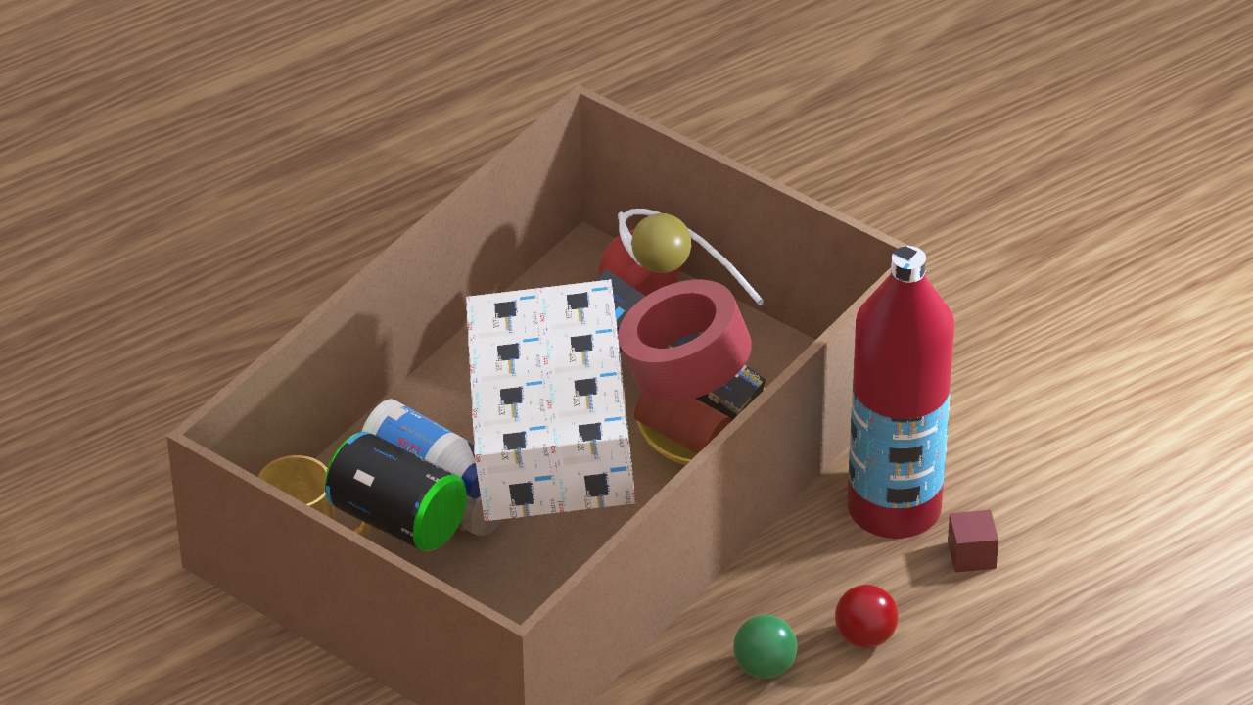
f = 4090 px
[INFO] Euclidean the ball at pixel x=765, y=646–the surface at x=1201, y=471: 0.49 meters.
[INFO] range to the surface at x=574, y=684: 3.58 meters.
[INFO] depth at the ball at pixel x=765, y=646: 3.60 meters.
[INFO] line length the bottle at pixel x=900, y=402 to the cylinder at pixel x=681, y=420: 0.24 meters.
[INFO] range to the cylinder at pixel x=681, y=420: 3.78 meters.
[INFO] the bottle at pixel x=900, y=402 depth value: 3.64 meters.
